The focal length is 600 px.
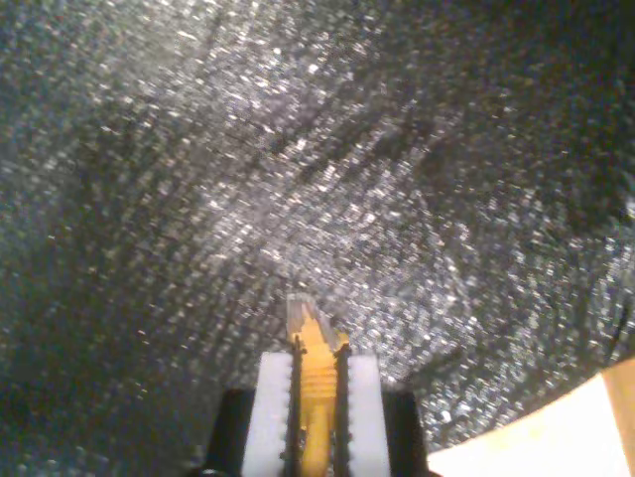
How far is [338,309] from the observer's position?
293 millimetres

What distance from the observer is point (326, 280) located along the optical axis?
29.2 centimetres

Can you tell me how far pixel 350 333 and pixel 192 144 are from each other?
0.117m

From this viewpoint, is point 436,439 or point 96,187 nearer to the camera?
point 96,187

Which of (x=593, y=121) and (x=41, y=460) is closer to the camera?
(x=41, y=460)

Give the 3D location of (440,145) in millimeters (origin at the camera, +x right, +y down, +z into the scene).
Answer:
(57, -45, 298)

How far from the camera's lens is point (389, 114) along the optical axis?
0.966ft

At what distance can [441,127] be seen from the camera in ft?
0.976

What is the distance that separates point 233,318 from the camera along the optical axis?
287 mm

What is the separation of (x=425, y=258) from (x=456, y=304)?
0.028 meters

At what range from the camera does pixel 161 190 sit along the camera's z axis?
28.0cm

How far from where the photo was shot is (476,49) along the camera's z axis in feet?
0.978

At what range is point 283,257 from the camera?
0.289 meters

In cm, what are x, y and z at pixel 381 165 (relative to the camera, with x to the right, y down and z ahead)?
(2.8, -3.5, 29.4)

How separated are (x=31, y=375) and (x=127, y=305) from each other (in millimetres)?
52

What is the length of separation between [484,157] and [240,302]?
0.139 m

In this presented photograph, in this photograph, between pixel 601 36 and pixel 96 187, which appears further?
pixel 601 36
